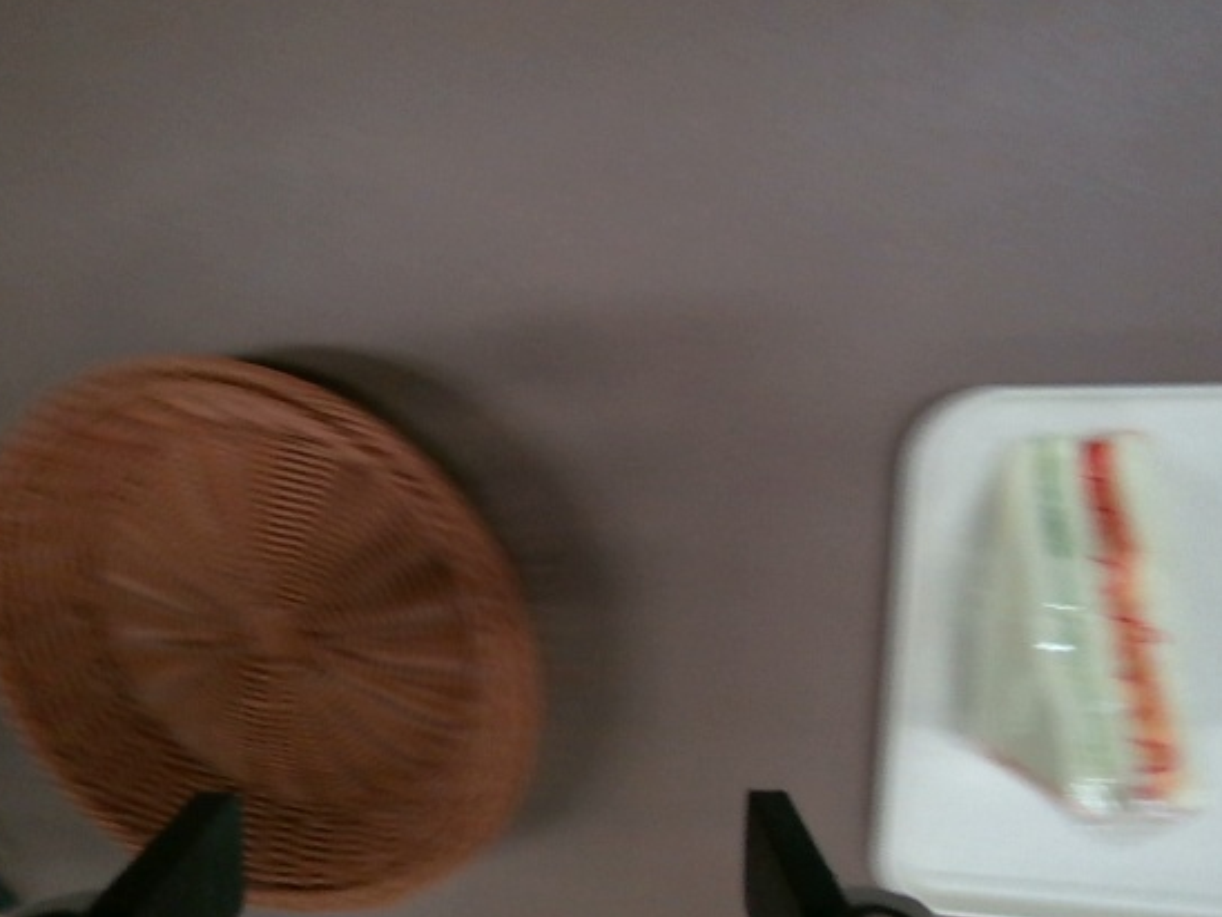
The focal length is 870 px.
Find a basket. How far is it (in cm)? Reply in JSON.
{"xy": [250, 628], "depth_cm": 45.9}
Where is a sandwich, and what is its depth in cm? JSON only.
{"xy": [1089, 623], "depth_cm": 35.6}
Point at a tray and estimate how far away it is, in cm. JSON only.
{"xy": [928, 643], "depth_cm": 39.3}
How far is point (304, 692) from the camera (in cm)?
46.4
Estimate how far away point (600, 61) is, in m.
0.345
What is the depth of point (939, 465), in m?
0.367
